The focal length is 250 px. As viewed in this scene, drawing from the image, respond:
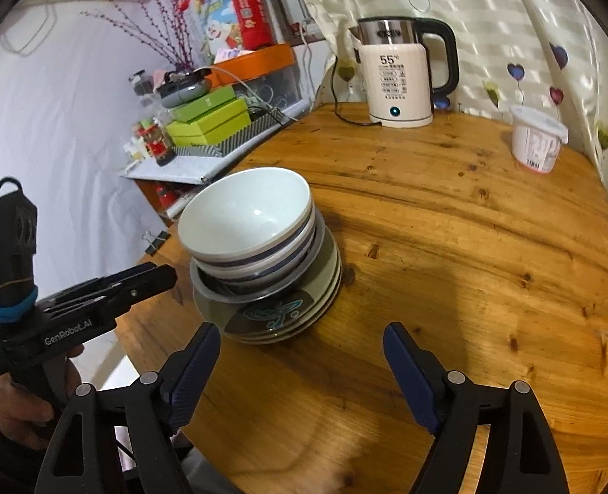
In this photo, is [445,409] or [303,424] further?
[303,424]

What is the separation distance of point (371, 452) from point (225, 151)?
1.994ft

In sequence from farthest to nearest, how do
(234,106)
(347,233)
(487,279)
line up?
(234,106), (347,233), (487,279)

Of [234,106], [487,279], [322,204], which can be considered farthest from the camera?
[234,106]

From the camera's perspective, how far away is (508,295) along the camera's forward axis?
17.8cm

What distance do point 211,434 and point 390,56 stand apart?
0.590m

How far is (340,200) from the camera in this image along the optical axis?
0.327 metres

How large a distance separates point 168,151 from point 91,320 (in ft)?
2.436

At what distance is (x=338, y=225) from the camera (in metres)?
0.297

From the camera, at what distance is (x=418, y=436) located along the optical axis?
0.131 metres

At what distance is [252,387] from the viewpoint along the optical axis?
190mm

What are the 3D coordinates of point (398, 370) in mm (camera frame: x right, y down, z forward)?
(40, 51, 91)

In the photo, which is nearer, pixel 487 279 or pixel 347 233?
pixel 487 279

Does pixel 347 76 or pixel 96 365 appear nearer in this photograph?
pixel 347 76

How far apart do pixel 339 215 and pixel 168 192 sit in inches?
37.15

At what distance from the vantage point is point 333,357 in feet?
0.634

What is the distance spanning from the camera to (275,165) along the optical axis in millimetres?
445

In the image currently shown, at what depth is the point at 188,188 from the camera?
104.2 centimetres

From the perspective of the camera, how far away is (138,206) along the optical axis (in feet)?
3.279

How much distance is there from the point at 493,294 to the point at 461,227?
9.1 centimetres

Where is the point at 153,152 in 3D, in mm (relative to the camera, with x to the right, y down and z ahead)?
(-469, -302, 651)

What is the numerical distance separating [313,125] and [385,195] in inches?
12.82

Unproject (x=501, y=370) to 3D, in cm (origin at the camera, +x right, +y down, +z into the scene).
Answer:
(16.1, 9.7, 13.9)
